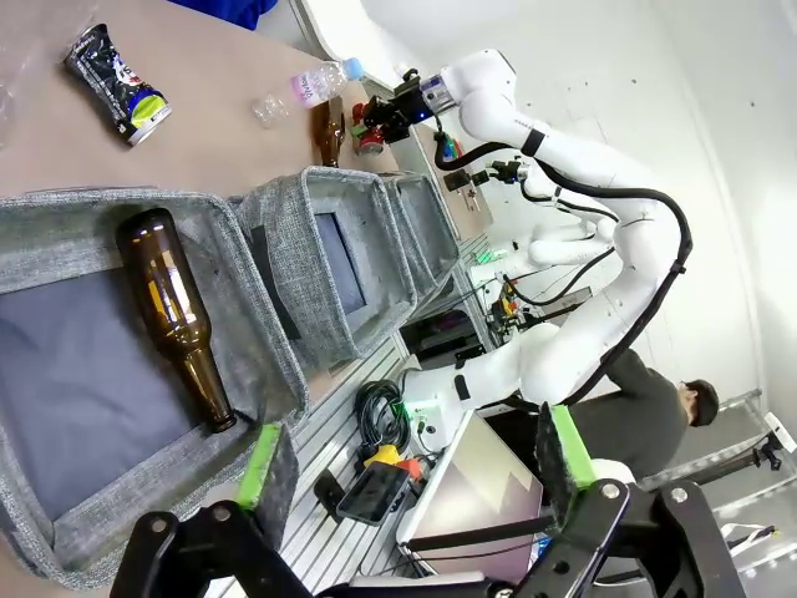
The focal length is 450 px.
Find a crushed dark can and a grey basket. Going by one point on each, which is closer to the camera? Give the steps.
Crushed dark can: at (137, 106), depth ≈ 34.9 cm
Grey basket: at (280, 211), depth ≈ 45.4 cm
Compare the depths: 34.9 < 45.4
Closer: crushed dark can
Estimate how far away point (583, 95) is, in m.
2.883
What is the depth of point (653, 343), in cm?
322.7
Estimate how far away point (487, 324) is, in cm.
207.1
